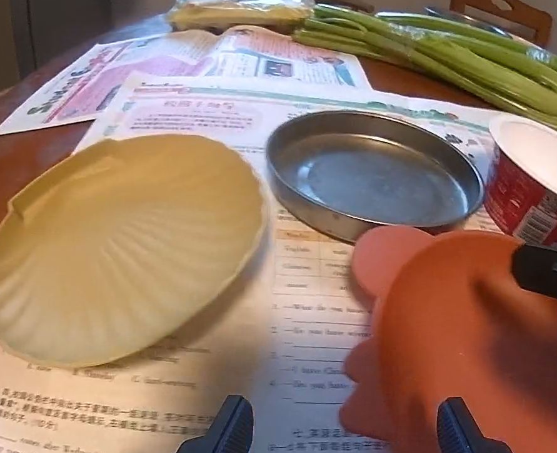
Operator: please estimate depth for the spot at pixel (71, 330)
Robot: Its depth is about 0.145 m.
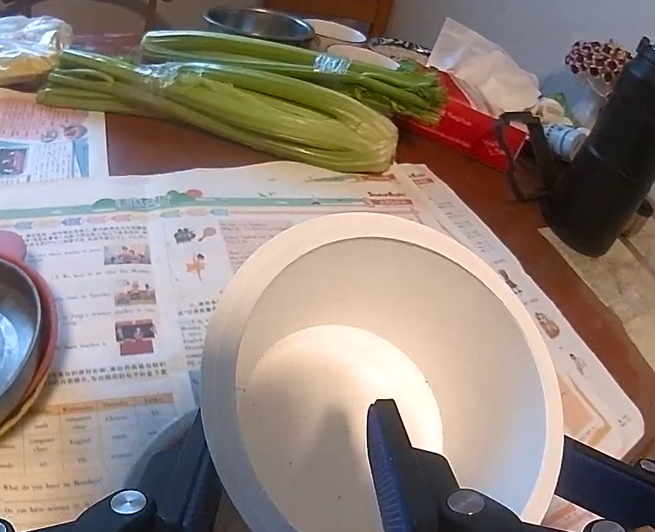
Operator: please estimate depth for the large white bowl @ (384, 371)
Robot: Its depth is about 0.165 m.
